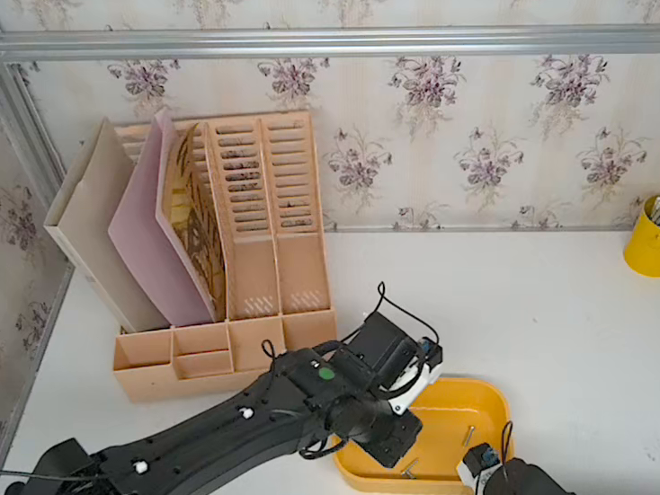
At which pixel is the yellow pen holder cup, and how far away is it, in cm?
(654, 248), 111.5 cm
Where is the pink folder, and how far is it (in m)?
(178, 298), 0.974 m
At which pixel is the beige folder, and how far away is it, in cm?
(84, 215), 84.8 cm
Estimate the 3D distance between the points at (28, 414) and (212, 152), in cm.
48.8
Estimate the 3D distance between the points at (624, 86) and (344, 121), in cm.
46.0
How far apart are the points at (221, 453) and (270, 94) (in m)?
0.720
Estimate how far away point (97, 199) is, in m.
0.868
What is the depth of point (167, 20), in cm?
96.7
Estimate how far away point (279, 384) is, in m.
0.580
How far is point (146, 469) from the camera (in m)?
0.469
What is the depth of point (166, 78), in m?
1.047
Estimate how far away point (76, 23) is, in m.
0.969
